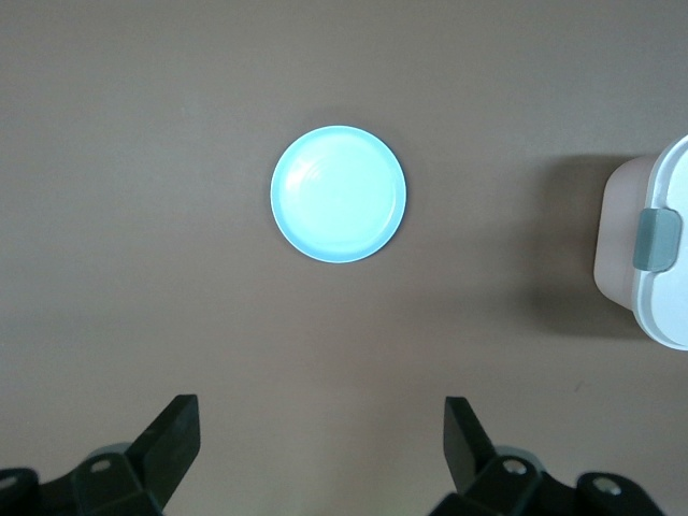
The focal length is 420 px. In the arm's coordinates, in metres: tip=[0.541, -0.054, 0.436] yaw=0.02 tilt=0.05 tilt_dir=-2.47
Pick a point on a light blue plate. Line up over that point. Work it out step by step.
Light blue plate: at (338, 190)
Spot straight below the gripper: (352, 269)
Error right in the picture ≈ -0.019 m
Error up in the picture ≈ 0.112 m
Picture right, in the arm's axes = (cos(yaw), sin(yaw)) = (cos(0.02), sin(0.02)) = (1.000, 0.020)
Picture up, in the arm's axes = (-sin(yaw), cos(yaw)) = (-0.020, 1.000)
Move = error right * picture right + error up * picture up = -0.019 * (1.000, 0.020) + 0.112 * (-0.020, 1.000) = (-0.021, 0.112) m
Goal = tip + move = (0.541, -0.054) + (-0.021, 0.112) = (0.520, 0.058) m
Length of the move = sqrt((-0.021)^2 + 0.112^2) = 0.114 m
Lined up before moving (within 0.02 m)? 0.114 >= 0.02, so no
